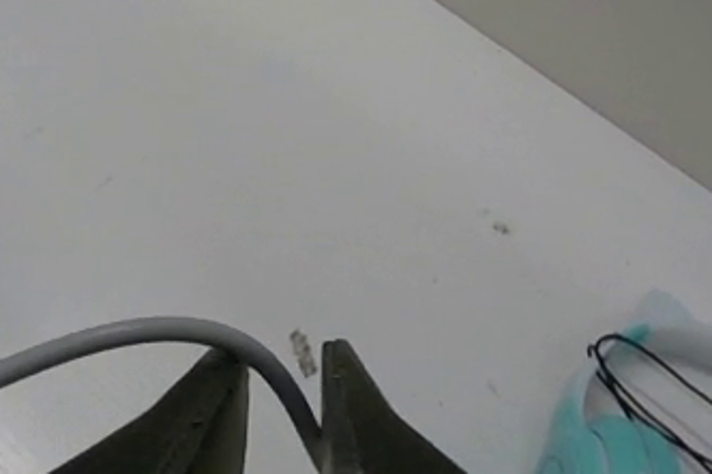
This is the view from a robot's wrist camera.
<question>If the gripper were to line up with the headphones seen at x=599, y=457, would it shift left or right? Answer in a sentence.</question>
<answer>Horizontally, the headphones seen at x=599, y=457 is offset from the gripper to the right.</answer>
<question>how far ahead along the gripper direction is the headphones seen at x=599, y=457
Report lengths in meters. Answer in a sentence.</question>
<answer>The along-axis distance from the fingertips to the headphones seen at x=599, y=457 works out to 0.106 m.</answer>
